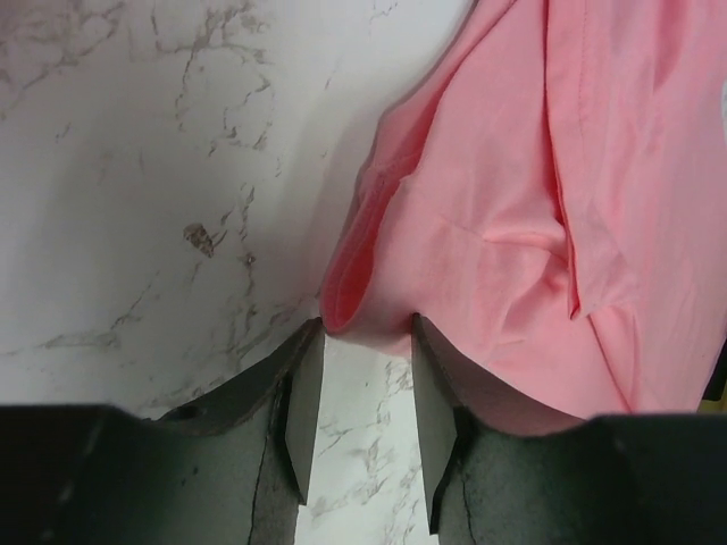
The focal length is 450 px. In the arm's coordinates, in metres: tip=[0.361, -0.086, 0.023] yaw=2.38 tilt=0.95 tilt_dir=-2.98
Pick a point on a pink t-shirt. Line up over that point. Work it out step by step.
Pink t-shirt: pixel (541, 212)
Going straight down, the gripper lands at: (364, 329)
Offset right in the image ≈ 0.097 m
Offset up in the image ≈ 0.036 m
Image right, in the arm's axes = (cos(yaw), sin(yaw)) = (cos(2.38), sin(2.38)) = (-0.724, 0.690)
Image up, in the arm's axes = (-sin(yaw), cos(yaw)) = (-0.690, -0.724)
Move = offset right * image right + offset up * image up = 0.097 * (-0.724, 0.690) + 0.036 * (-0.690, -0.724) = (-0.095, 0.041) m
Target = tip + move = (0.361, -0.086) + (-0.095, 0.041) = (0.266, -0.045) m
Distance to move = sqrt((-0.095)^2 + 0.041^2) = 0.103 m
Lined up already (within 0.02 m)? 0.103 >= 0.02, so no
